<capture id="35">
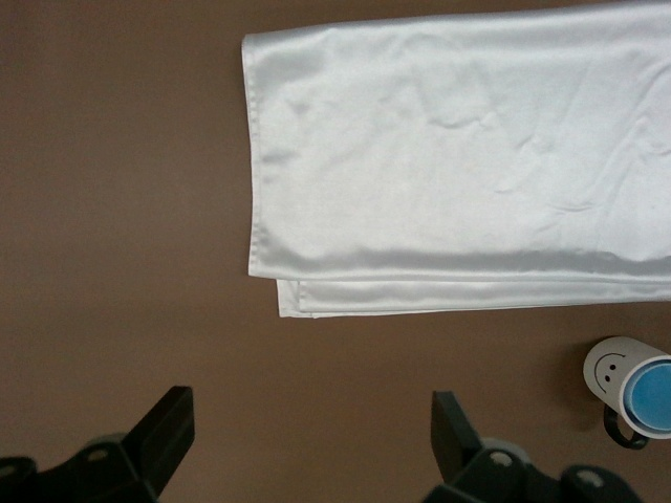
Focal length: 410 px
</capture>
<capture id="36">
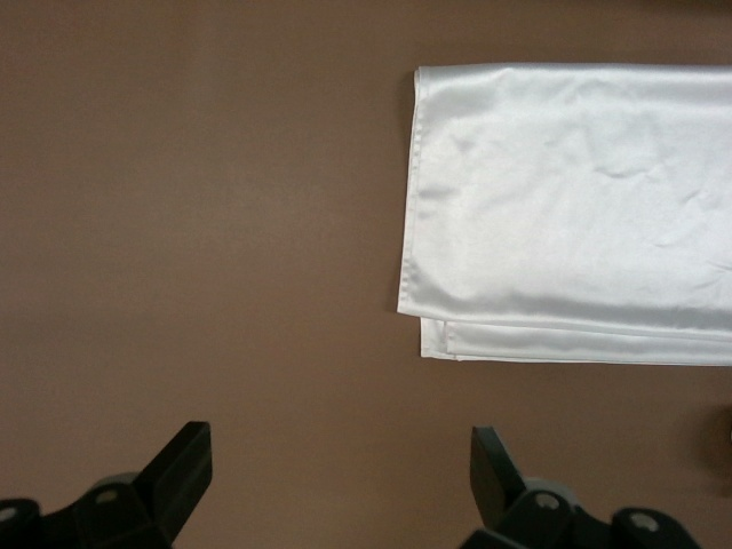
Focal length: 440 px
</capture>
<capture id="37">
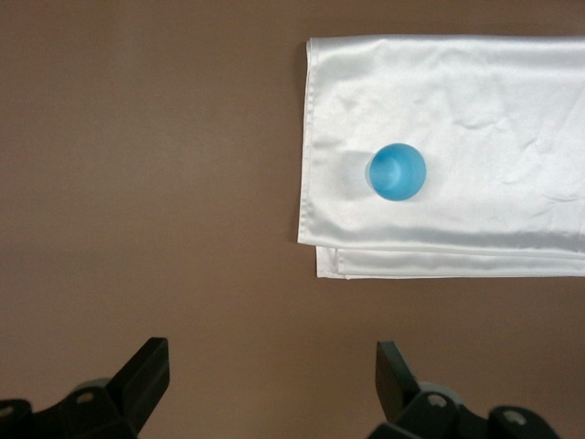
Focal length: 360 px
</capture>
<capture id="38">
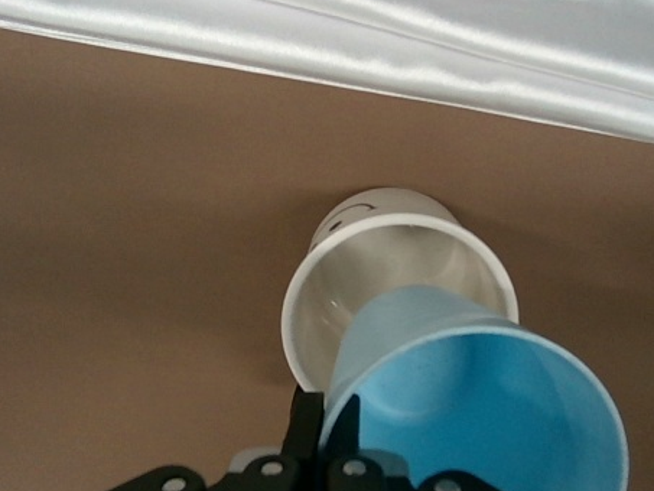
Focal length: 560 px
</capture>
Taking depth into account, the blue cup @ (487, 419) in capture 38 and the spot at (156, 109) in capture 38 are 21.4 centimeters apart.
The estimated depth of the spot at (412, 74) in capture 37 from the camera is 51.9 centimeters.
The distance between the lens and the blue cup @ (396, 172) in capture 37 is 45.2 centimeters.
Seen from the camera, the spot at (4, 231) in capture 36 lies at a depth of 59.1 centimeters.
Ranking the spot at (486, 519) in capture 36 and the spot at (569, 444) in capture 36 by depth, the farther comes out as the spot at (569, 444) in capture 36.
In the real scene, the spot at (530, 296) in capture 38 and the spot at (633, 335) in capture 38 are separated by 6.5 centimeters, point to point.
